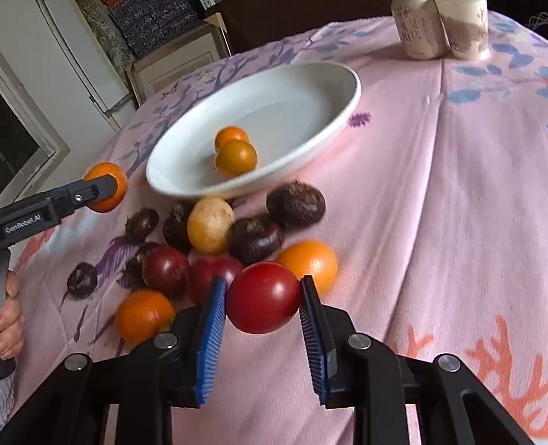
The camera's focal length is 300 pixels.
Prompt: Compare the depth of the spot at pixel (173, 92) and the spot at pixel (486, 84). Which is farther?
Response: The spot at pixel (173, 92)

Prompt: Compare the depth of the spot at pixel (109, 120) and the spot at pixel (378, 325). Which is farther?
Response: The spot at pixel (109, 120)

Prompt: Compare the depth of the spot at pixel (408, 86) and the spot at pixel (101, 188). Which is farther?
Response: The spot at pixel (408, 86)

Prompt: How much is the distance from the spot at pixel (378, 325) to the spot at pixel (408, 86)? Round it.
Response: Approximately 26 cm

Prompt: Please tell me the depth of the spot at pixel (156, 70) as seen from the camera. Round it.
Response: Approximately 132 cm

